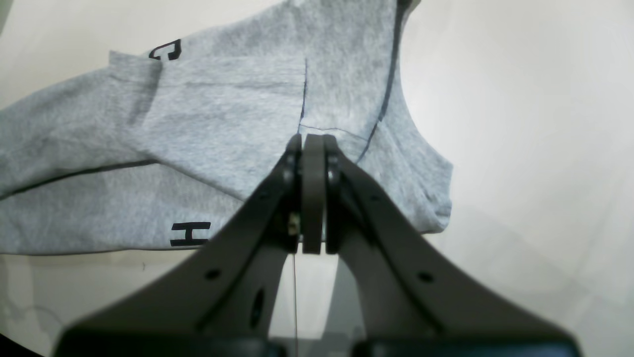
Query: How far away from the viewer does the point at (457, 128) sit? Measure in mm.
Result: about 103 millimeters
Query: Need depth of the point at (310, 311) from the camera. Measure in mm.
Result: about 106 millimeters
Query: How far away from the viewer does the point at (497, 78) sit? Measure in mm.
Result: about 102 millimeters
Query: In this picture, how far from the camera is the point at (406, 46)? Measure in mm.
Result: about 111 millimeters
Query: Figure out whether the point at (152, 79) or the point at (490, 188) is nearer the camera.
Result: the point at (490, 188)
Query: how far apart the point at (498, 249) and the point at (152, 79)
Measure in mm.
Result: about 156 millimeters
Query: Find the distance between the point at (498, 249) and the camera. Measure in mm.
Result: about 95 millimeters
